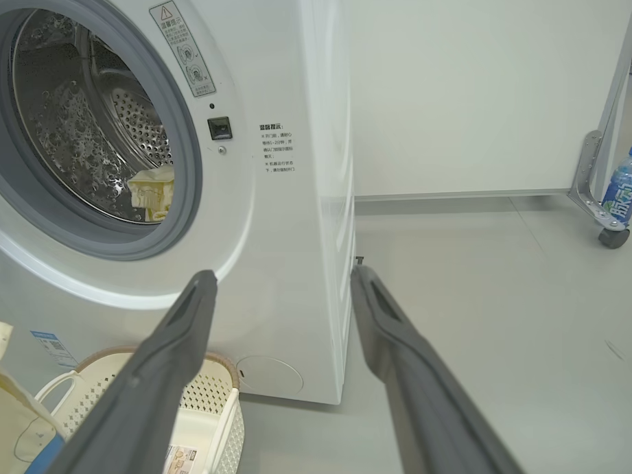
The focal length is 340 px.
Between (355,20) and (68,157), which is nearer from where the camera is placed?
(68,157)

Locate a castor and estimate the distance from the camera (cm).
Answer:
(609, 237), 83.6 cm

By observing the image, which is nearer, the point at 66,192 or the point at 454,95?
the point at 66,192

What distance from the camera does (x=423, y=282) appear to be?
81.1cm

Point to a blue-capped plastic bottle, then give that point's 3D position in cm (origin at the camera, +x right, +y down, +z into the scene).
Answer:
(624, 191), at (75.0, -11.2, 85.6)

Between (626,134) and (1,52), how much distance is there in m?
1.871

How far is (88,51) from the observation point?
0.516 metres

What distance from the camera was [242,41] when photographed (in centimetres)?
27.1

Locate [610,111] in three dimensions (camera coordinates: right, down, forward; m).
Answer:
(0.697, -0.298, 0.827)

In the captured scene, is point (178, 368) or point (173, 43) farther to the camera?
point (173, 43)

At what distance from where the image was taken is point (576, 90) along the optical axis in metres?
0.812

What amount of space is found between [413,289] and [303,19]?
25.57 inches

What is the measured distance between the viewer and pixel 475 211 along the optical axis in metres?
1.035

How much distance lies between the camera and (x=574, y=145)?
88.5 centimetres

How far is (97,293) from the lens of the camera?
50.3 centimetres

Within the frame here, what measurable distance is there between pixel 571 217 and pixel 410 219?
42.2 cm

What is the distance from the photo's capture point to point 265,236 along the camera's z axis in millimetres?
375

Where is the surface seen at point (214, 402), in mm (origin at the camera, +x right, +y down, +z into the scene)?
(-163, 267, 534)

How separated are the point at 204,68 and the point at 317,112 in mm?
113
